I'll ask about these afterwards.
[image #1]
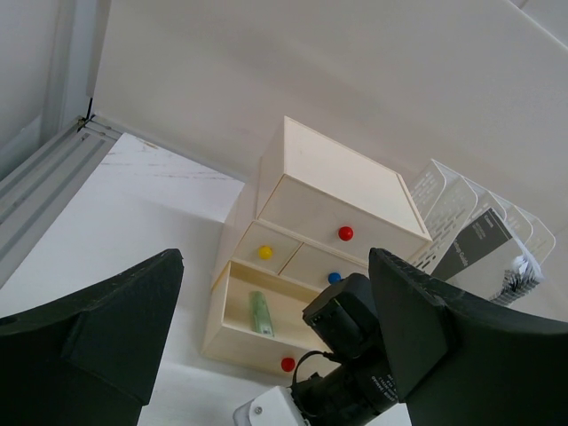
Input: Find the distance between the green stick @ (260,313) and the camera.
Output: Approximately 535 mm.
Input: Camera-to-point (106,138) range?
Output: 692 mm or so.
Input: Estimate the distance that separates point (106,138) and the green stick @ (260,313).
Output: Around 470 mm.
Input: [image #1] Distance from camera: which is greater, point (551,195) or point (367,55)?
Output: Point (551,195) is more distant.
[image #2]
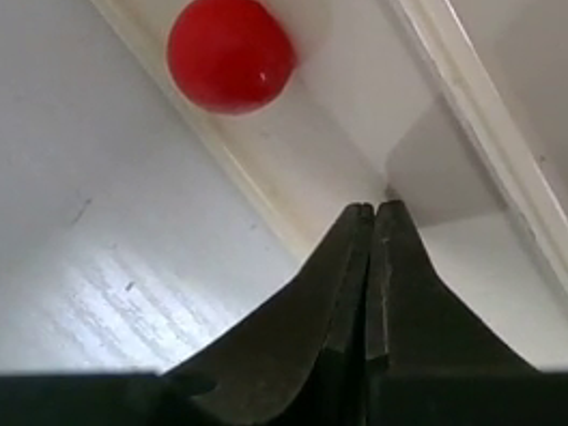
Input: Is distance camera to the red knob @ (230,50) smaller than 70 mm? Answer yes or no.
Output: no
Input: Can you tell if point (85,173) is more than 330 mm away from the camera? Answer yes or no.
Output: no
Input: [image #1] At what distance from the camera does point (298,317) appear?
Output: That's 576 mm.
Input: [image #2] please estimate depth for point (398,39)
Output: The depth is 107 mm.
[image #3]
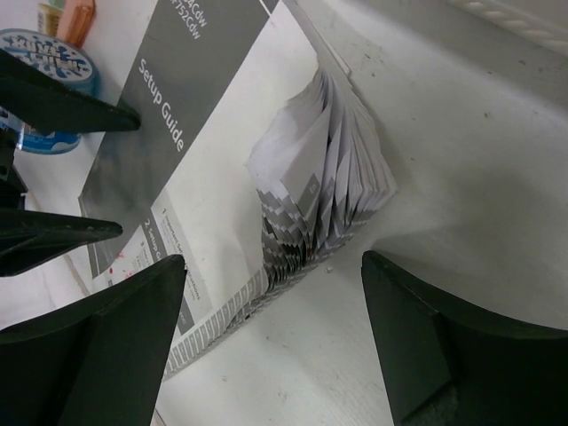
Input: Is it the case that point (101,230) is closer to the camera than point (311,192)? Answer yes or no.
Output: no
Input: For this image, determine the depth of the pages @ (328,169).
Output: Approximately 112 mm.
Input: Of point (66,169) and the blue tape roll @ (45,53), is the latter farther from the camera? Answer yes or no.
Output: no
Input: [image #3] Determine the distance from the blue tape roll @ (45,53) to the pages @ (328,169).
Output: Straight line: 250 mm.
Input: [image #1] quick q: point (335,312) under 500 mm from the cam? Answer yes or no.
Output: yes
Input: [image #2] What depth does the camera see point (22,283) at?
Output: Around 158 mm.
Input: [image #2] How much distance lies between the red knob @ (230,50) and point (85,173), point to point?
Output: Estimated: 50 mm.
